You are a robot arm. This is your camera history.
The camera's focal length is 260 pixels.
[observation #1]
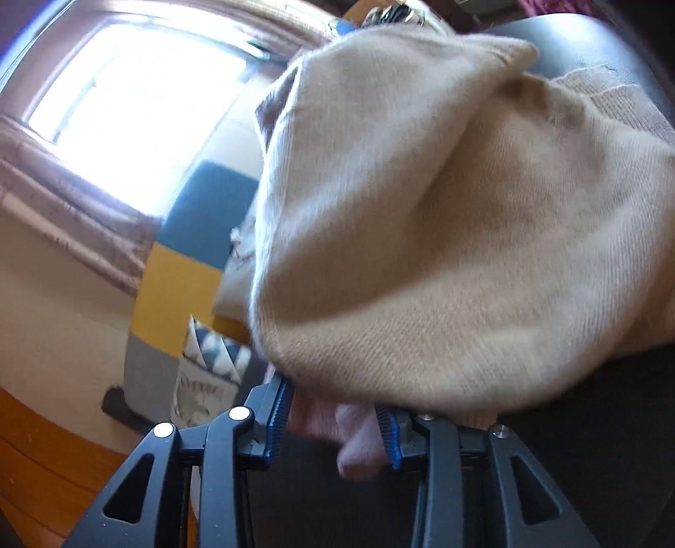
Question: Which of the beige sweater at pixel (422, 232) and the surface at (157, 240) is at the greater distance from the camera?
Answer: The surface at (157, 240), by depth.

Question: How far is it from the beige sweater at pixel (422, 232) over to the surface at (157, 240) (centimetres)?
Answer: Straight line: 104.5 cm.

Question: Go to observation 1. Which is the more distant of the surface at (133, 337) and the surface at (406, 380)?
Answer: The surface at (133, 337) is more distant.

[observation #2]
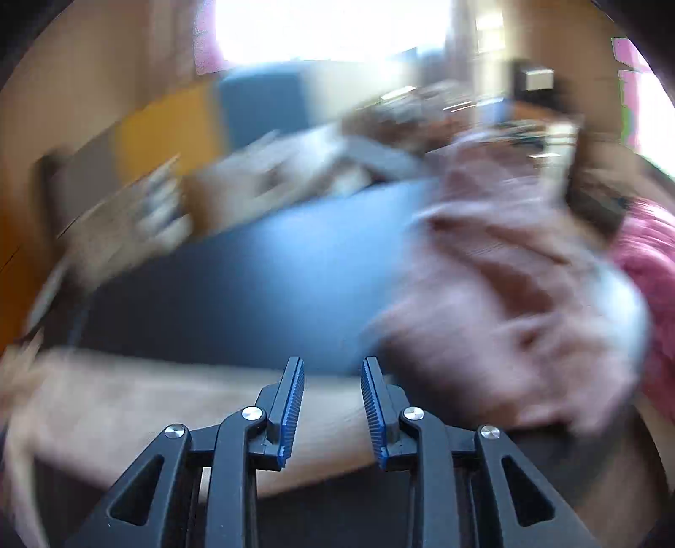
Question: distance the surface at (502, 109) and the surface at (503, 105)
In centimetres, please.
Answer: Straight line: 5.6 cm.

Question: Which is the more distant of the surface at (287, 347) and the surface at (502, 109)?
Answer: The surface at (502, 109) is further away.

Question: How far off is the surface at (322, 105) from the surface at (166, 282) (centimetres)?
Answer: I'd say 88.3 cm.

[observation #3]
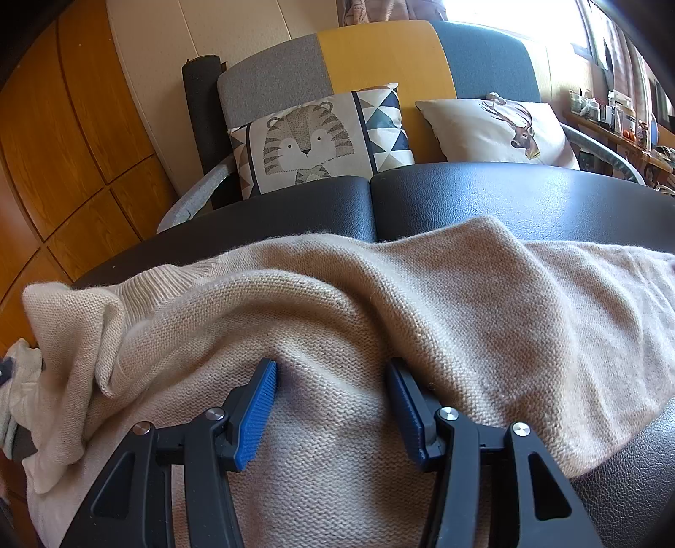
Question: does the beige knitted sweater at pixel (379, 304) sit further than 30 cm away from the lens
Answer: no

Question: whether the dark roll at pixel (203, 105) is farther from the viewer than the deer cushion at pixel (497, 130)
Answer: yes

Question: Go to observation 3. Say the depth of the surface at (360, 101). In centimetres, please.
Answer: Roughly 56.2 cm.

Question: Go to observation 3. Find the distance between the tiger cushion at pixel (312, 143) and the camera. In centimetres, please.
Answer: Roughly 61.8 cm.

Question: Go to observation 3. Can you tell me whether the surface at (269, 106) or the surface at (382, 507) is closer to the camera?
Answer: Closer: the surface at (382, 507)

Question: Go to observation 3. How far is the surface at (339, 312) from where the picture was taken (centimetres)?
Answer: Around 12.4 cm.

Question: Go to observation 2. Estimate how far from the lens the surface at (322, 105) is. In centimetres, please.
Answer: I'd say 80.3 cm.

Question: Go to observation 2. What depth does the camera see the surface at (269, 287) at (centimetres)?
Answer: Roughly 28.1 cm.

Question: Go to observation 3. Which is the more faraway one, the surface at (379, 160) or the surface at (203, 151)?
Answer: The surface at (203, 151) is deeper.

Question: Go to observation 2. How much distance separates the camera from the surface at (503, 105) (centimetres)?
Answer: I'd estimate 112.0 cm.

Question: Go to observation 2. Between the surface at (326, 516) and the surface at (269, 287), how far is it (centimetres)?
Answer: Around 22.9 cm, point to point.

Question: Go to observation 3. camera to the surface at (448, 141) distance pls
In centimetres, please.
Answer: The camera is 57.0 cm from the surface at (448, 141).

